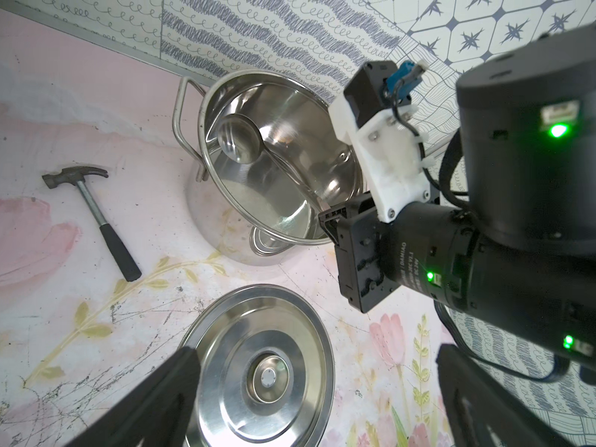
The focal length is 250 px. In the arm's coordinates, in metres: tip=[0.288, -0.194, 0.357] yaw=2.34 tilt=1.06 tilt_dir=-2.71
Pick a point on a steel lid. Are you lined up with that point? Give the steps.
Steel lid: at (259, 339)
Where the gripper would land if it went straight down: (192, 363)
Offset right in the image: about 0.089 m
Offset up in the image: about 0.032 m
Image right, in the arm's axes = (cos(yaw), sin(yaw)) = (cos(2.34), sin(2.34)) = (-0.696, 0.718)
Image up, in the arm's axes = (-sin(yaw), cos(yaw)) = (-0.718, -0.696)
Move = offset right * image right + offset up * image up = 0.089 * (-0.696, 0.718) + 0.032 * (-0.718, -0.696) = (-0.085, 0.042) m
Goal = tip + move = (0.288, -0.194) + (-0.085, 0.042) = (0.203, -0.152) m
Distance to move = sqrt((-0.085)^2 + 0.042^2) = 0.095 m
Lined up (within 0.02 m)? 0.095 >= 0.02, so no
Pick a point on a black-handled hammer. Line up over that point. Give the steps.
Black-handled hammer: at (72, 174)
Where the gripper would land if it went straight down: (192, 363)
Offset right in the image: about -0.199 m
Offset up in the image: about 0.209 m
Image right, in the arm's axes = (cos(yaw), sin(yaw)) = (cos(2.34), sin(2.34)) = (-0.696, 0.718)
Image up, in the arm's axes = (-sin(yaw), cos(yaw)) = (-0.718, -0.696)
Move = offset right * image right + offset up * image up = -0.199 * (-0.696, 0.718) + 0.209 * (-0.718, -0.696) = (-0.012, -0.288) m
Goal = tip + move = (0.288, -0.194) + (-0.012, -0.288) = (0.276, -0.482) m
Distance to move = sqrt((-0.012)^2 + (-0.288)^2) = 0.288 m
Lined up already (within 0.02 m)? 0.288 >= 0.02, so no
